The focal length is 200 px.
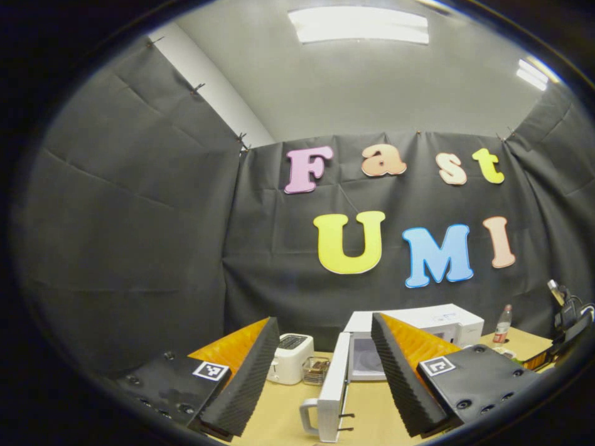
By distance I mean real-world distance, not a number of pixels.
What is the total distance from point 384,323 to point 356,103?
266.1cm

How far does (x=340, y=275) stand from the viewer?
0.86 m

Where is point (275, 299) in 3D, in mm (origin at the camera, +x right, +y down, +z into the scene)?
(-112, 416, 899)

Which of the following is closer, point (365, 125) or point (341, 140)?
point (341, 140)

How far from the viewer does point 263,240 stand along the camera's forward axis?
102.8cm

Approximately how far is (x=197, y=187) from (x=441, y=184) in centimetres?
128.8

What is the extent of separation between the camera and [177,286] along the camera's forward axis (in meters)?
0.71

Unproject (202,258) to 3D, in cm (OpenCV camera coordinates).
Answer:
(-46.6, 18.8, 88.6)

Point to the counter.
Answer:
(288, 411)

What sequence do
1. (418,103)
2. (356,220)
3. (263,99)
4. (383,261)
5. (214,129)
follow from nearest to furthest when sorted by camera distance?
(383,261), (356,220), (214,129), (418,103), (263,99)

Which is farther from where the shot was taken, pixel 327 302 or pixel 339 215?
pixel 339 215

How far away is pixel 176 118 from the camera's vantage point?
76.0cm

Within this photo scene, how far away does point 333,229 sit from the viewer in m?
0.95

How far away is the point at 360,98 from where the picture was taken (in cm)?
191.0

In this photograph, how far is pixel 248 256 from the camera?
39.68 inches

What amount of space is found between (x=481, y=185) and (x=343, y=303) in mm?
1088

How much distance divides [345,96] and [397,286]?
2.39 metres

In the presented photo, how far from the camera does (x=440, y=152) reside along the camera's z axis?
929mm
